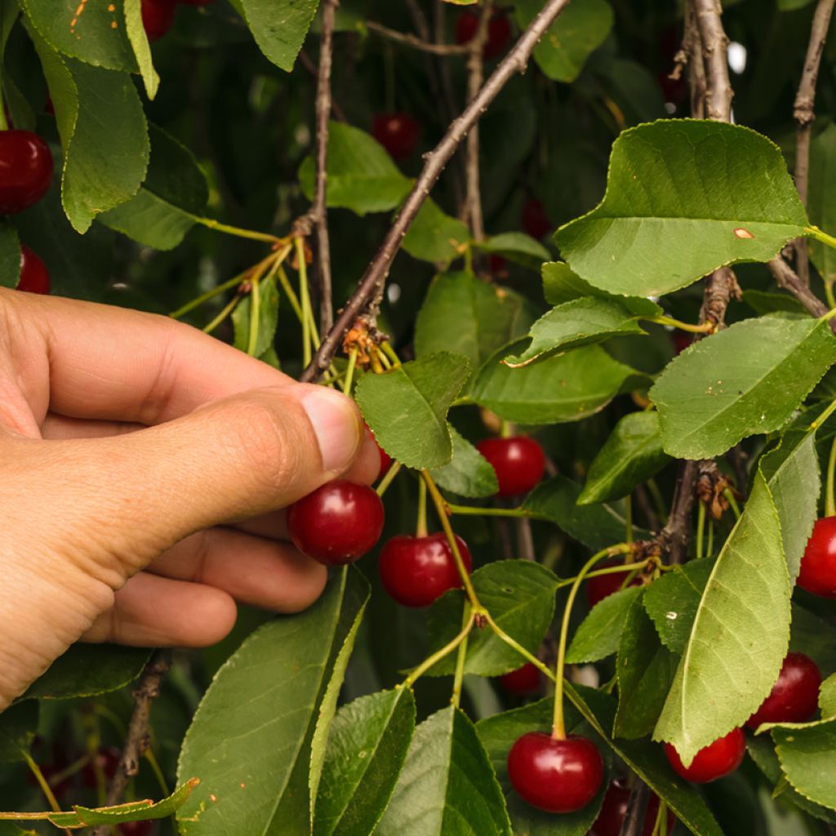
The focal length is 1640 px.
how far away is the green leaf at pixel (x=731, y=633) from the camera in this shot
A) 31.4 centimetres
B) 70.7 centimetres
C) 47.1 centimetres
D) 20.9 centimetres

A

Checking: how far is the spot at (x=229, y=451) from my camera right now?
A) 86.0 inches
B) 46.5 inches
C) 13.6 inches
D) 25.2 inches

C

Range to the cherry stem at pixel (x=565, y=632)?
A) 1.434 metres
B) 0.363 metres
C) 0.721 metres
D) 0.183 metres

B

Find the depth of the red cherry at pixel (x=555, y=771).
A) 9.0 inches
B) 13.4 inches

B

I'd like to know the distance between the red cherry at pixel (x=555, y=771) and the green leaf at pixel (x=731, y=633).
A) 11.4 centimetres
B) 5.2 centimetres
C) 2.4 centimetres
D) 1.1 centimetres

B

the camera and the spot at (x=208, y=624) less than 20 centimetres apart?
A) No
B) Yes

A

